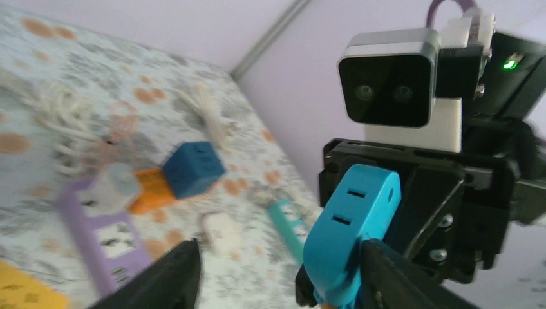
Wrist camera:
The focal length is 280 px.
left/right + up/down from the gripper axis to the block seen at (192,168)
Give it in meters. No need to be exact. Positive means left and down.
0.11, 0.10
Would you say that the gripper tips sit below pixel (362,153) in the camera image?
yes
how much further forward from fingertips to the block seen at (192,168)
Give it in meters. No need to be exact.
0.25
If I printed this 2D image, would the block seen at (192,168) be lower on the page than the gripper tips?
no
